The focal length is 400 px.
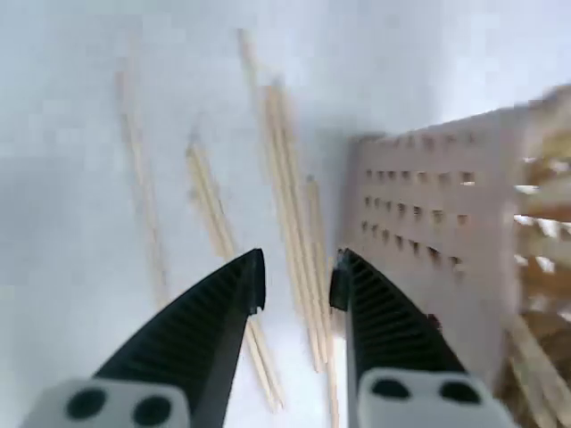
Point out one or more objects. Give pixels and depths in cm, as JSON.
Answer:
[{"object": "perforated beige basket", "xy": [428, 232], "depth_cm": 16.7}]

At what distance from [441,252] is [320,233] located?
122 millimetres

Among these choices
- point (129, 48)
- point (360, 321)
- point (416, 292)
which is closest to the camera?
point (360, 321)

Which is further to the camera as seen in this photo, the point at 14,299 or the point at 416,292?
the point at 14,299

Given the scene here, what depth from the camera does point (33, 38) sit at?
229 mm

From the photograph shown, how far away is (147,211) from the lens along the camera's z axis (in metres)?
0.25

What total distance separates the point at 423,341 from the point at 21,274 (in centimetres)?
24.0

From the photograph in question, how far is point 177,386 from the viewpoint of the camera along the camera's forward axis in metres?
0.08

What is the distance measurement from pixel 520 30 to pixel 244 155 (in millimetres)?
216

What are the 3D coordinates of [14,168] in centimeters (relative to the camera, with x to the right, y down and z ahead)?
(-15.5, -2.1, 23.6)

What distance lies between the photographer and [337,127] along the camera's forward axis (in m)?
0.27

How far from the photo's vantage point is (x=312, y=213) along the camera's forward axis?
0.889ft

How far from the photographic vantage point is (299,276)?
0.27 m

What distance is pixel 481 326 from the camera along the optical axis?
0.13 m

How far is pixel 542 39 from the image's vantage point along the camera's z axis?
0.959 ft

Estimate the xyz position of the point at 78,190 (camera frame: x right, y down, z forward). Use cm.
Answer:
(-12.1, -0.9, 24.3)

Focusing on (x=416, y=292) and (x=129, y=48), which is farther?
(x=129, y=48)
